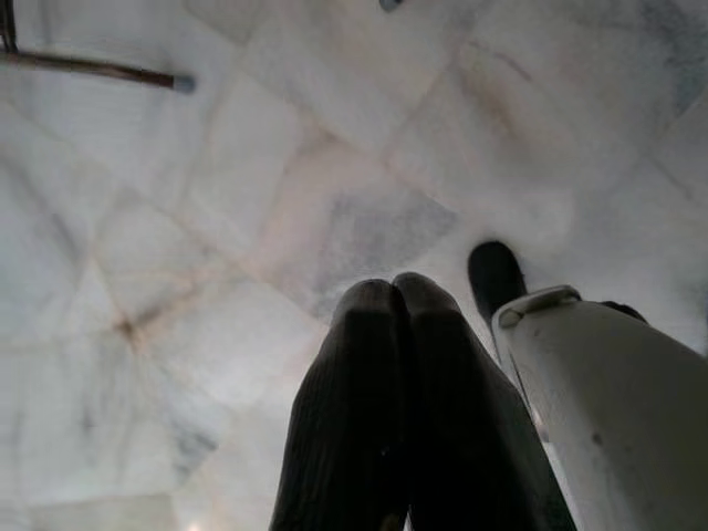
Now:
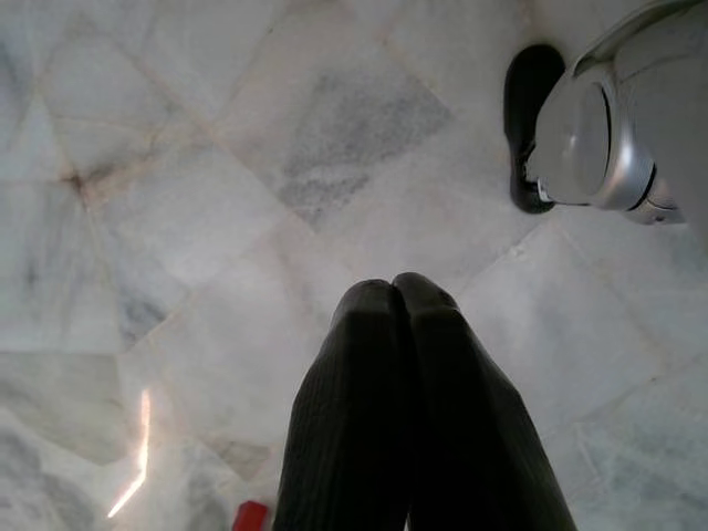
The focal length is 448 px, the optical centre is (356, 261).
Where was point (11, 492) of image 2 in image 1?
out of view
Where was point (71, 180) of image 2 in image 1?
[122, 327]
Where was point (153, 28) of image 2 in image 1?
[186, 187]
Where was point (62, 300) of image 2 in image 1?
[117, 443]
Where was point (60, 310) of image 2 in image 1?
[115, 453]
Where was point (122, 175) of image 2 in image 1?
[167, 315]
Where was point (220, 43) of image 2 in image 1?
[244, 190]
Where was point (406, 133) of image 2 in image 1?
[418, 238]
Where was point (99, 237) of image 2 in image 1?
[149, 376]
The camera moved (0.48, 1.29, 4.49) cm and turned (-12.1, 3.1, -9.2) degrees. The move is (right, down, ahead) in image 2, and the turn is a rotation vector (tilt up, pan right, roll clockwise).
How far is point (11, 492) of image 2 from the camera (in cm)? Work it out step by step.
Same point in image 1: out of view, so can't triangulate
Depth ≈ 102.2 cm
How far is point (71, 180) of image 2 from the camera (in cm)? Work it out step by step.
Same point in image 1: (122, 327)
Lens distortion: small
Without the rotation = (122, 327) rotated by (12.1, -3.1, 9.2) degrees = (90, 191)
Parallax in x = 90 - 71 = 19 px
Pixels from centre = 90 - 356 = -266 px
Depth = (focal length × move right - pixels from centre × move ahead) / parallax = (448 × 0.48 - (-266) × 4.49) / 19 = (215.04 - (-1194.34)) / 19 = 1409.38 / 19 = 74.2 cm
